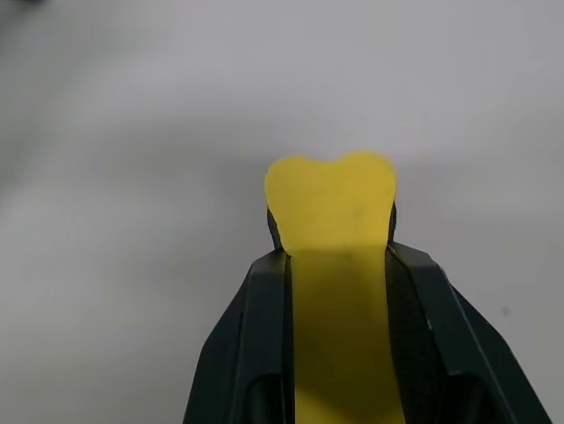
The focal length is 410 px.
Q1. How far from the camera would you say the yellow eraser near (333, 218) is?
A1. It's 9.1 cm away.

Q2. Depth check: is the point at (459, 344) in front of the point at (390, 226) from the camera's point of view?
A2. yes

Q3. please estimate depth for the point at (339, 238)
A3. It's roughly 8.9 cm from the lens.

